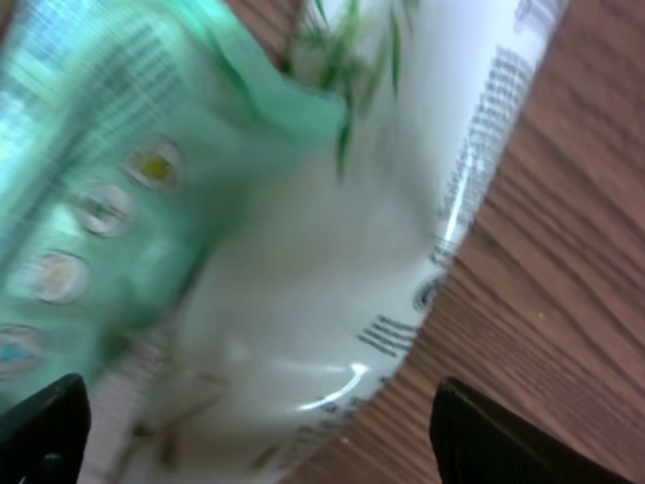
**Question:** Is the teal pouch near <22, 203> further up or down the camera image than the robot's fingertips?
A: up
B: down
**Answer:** A

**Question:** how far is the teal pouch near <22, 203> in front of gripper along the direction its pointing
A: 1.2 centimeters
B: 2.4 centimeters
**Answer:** B

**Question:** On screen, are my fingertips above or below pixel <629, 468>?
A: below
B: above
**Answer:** B

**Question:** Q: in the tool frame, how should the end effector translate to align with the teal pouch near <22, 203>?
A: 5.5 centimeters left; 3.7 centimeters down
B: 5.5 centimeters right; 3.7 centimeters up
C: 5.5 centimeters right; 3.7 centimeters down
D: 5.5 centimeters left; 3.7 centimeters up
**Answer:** D

